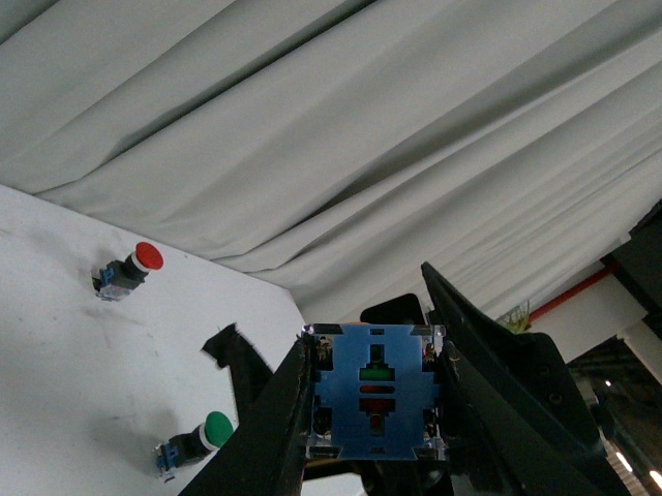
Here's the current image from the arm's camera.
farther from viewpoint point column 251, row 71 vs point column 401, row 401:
Point column 251, row 71
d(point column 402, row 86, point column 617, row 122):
55 centimetres
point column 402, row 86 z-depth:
57 centimetres
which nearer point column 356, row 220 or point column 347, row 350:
Point column 347, row 350
